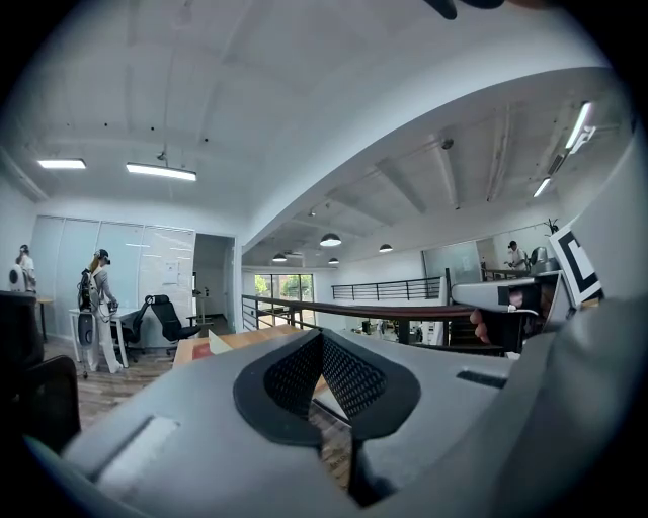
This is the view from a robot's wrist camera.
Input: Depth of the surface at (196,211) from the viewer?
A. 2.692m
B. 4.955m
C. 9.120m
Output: A
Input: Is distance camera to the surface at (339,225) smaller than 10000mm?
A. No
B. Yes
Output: B
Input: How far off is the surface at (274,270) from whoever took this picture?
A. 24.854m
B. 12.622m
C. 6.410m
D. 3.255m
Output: C
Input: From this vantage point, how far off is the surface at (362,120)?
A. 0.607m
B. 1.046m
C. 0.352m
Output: B
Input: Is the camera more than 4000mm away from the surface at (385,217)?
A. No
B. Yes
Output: B
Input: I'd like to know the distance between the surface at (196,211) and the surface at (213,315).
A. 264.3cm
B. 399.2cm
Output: B
